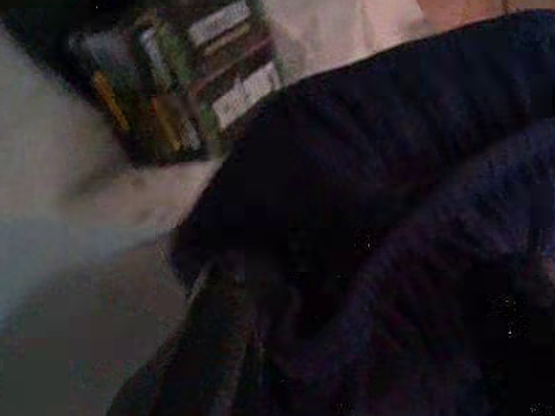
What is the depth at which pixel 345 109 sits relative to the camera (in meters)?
0.107

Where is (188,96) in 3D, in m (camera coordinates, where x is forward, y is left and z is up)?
(0.743, 0.112, 0.142)

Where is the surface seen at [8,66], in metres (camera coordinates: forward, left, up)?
(0.741, 0.332, 0.174)

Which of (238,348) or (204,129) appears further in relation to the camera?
(204,129)

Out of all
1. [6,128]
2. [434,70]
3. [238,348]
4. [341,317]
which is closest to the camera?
[238,348]

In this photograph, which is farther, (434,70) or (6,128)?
(6,128)

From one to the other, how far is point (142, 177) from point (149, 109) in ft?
0.419

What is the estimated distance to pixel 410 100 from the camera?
10.9 cm

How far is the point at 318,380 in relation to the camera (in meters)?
0.094

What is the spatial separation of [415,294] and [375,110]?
37 millimetres

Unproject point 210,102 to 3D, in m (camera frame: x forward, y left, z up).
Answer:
(0.771, 0.088, 0.141)

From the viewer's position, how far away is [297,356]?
92mm

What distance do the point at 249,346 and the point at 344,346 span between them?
26 mm

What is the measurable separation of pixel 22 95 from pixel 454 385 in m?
0.760

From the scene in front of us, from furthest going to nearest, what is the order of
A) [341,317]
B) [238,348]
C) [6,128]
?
[6,128] > [341,317] > [238,348]

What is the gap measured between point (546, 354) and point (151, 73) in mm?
725

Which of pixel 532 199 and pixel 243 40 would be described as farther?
pixel 243 40

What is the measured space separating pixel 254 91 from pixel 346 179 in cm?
76.8

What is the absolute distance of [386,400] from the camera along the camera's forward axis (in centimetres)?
9.5

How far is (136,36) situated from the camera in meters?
0.718

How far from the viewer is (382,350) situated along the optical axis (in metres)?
0.094

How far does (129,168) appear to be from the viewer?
0.850 m

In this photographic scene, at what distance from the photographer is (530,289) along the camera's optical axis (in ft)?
0.258
